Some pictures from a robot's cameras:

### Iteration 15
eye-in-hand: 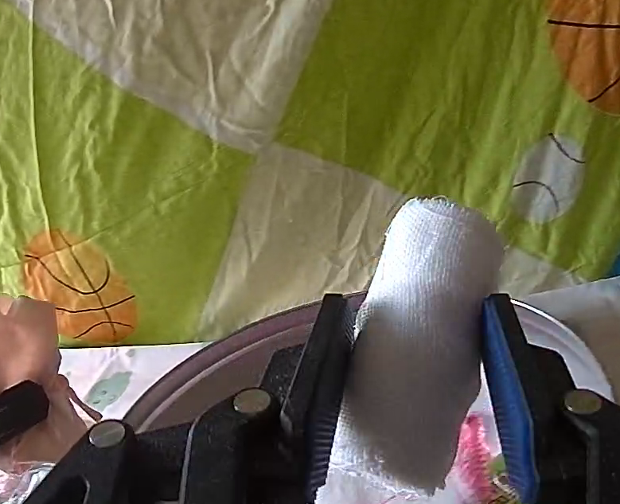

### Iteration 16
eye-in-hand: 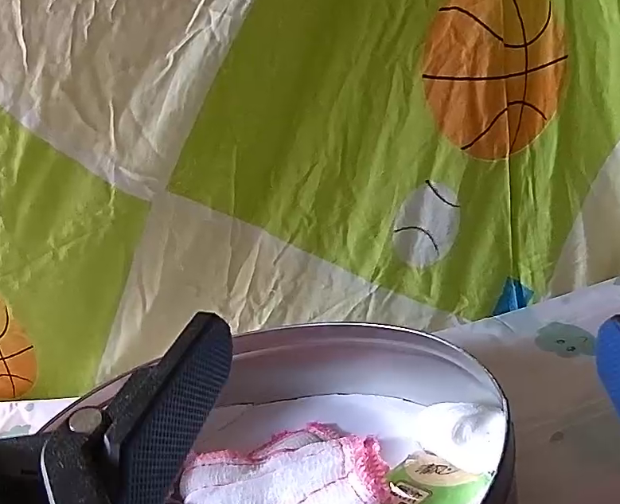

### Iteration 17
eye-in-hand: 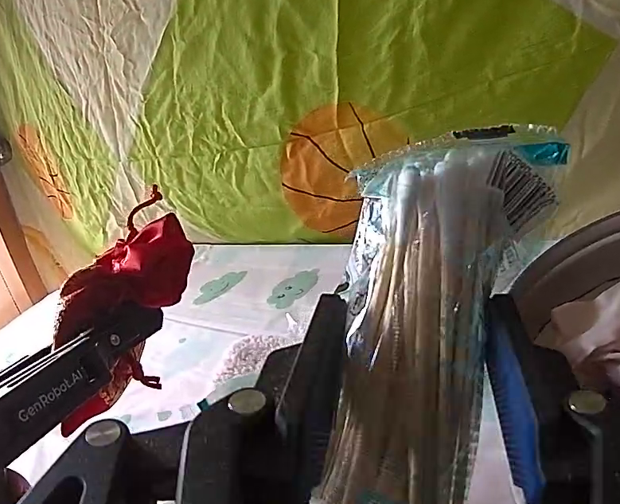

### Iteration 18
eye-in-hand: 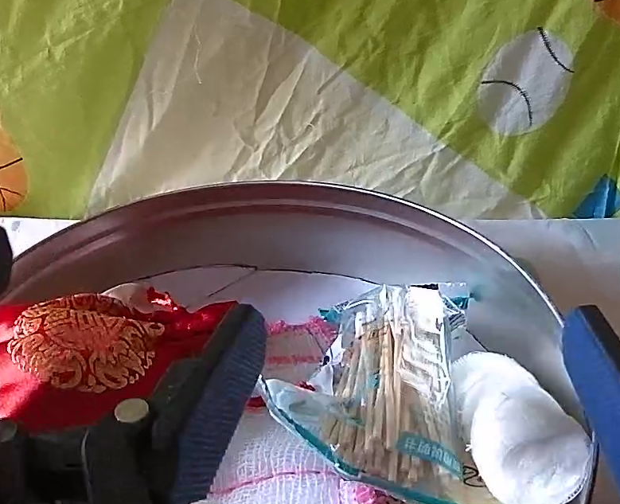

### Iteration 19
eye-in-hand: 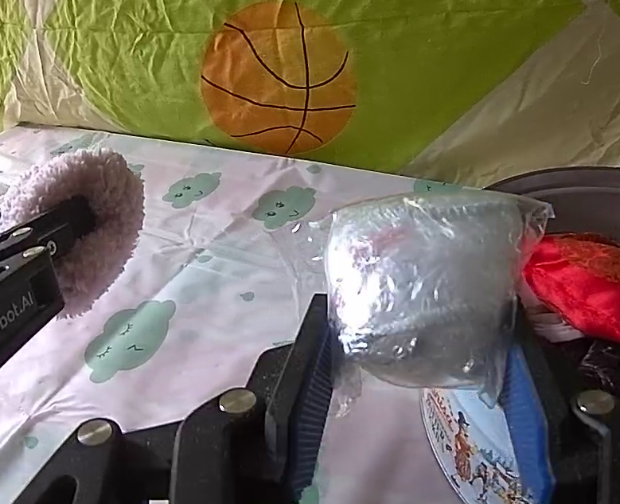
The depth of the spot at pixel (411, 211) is 0.115m.
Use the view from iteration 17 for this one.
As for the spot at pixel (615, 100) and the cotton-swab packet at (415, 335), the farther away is the spot at pixel (615, 100).
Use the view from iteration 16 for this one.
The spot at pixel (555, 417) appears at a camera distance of 0.260m.
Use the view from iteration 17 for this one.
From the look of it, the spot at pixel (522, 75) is 0.317m from the camera.
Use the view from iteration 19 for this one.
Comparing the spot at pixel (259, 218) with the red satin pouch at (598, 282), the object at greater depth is the spot at pixel (259, 218).
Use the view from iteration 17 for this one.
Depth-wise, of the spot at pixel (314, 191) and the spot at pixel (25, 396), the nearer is the spot at pixel (25, 396).
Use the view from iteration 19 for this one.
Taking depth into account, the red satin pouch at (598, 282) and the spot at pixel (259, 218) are 0.259m apart.
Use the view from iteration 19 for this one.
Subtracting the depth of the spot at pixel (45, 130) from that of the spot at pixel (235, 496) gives -0.514m.
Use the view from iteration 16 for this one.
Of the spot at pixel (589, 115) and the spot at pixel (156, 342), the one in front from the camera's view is the spot at pixel (589, 115).
